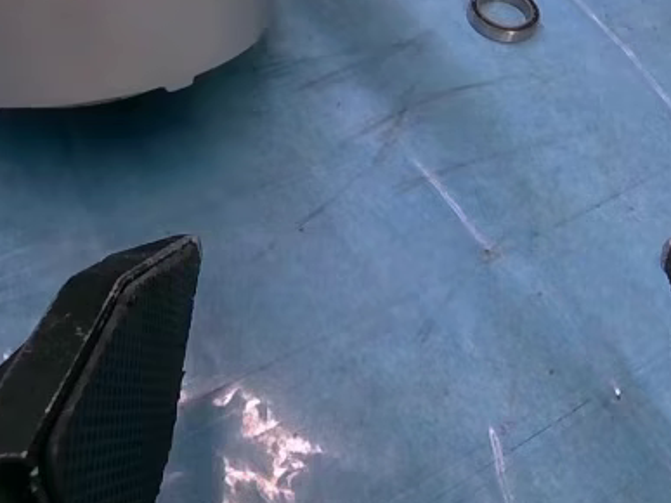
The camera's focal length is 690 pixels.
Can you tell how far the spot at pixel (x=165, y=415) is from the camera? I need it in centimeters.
Around 8.7 cm.

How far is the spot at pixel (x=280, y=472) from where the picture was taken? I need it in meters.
The depth is 0.123 m.

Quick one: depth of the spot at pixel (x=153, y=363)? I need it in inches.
Its depth is about 3.3 in.

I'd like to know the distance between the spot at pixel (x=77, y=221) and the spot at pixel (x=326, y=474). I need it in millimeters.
It's about 71 mm.

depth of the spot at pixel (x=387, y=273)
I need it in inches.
The depth is 5.6 in.

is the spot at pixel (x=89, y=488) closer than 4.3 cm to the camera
No.

